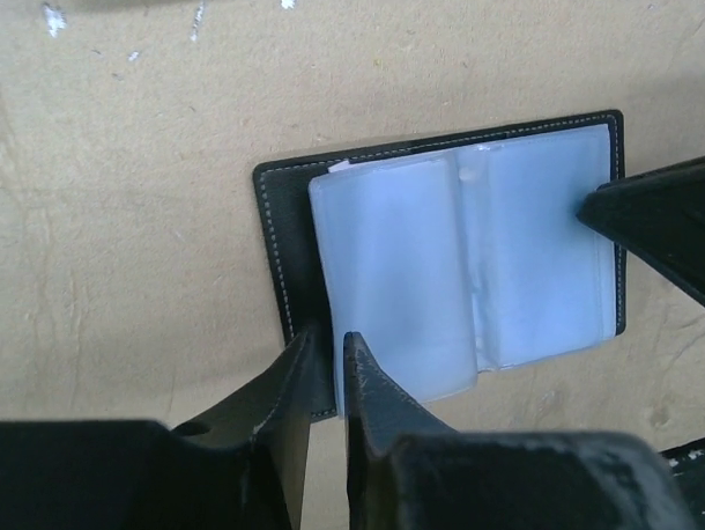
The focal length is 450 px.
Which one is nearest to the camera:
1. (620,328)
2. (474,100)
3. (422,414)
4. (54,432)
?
(54,432)

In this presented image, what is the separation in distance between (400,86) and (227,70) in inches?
2.43

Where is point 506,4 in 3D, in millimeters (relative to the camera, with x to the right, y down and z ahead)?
(59, -99, 170)

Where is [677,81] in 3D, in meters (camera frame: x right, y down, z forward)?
(0.145, -0.082, 0.198)

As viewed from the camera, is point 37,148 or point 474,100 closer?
point 37,148

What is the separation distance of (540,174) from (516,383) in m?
0.097

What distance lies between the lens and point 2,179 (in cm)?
13.9

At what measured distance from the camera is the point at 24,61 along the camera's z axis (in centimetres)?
13.4

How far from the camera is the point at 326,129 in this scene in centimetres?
16.2

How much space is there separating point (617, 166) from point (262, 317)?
0.164 meters

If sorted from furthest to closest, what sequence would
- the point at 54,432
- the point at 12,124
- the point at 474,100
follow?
the point at 474,100, the point at 12,124, the point at 54,432

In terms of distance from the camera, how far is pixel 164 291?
15.9 cm

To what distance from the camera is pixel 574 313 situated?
0.199m

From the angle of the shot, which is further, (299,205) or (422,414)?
(299,205)

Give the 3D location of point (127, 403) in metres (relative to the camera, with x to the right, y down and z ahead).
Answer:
(-0.083, 0.051, 0.164)

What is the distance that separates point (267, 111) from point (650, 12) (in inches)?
6.54

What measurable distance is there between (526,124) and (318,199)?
0.093 metres

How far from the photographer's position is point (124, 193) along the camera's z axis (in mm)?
149

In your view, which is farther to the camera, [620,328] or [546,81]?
[620,328]

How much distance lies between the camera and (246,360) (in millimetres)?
173

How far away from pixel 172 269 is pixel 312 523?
5.03 inches

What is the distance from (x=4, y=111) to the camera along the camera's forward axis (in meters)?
0.135

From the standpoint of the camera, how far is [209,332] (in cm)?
16.6
